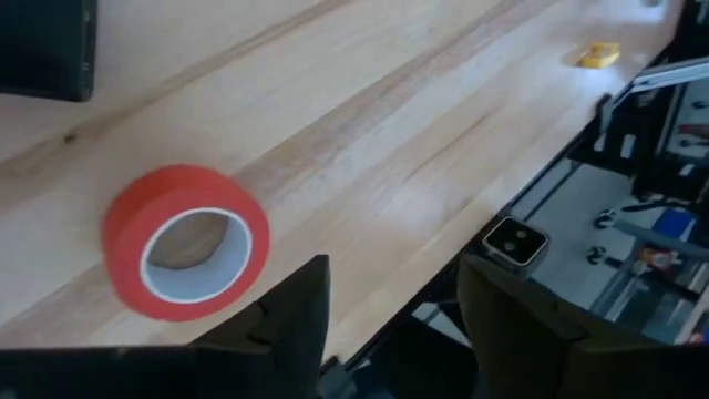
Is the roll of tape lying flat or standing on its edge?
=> The roll of tape is lying flat.
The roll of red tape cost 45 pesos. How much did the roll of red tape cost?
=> 45 pesos
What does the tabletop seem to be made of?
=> It seems to be made of wood.
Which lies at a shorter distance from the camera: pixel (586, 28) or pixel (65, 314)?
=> Pixel (65, 314)
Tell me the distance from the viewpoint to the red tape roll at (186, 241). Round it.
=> Roughly 6 inches
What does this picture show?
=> A gripper's two dark fingers are near the edge of a wooden table that holds a roll of red tape, a small yellow object and part of a dark object.
